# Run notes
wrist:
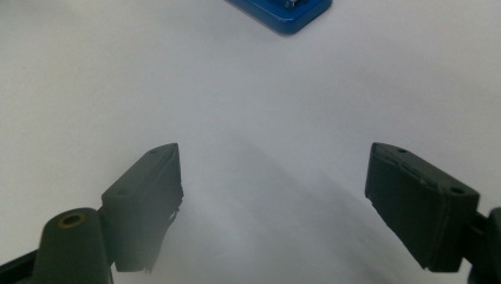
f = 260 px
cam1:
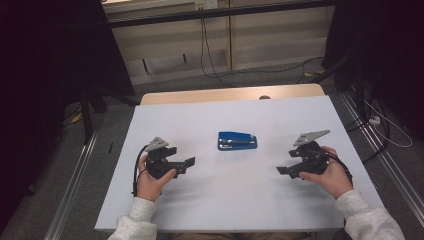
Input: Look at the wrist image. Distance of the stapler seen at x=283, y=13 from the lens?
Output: Approximately 16.6 centimeters.
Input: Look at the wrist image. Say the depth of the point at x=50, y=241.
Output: Approximately 5.4 centimeters.
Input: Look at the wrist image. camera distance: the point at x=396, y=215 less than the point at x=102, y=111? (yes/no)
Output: Yes.
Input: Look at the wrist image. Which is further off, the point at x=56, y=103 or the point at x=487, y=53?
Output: The point at x=56, y=103.
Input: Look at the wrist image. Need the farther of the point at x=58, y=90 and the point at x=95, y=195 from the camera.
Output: The point at x=58, y=90.
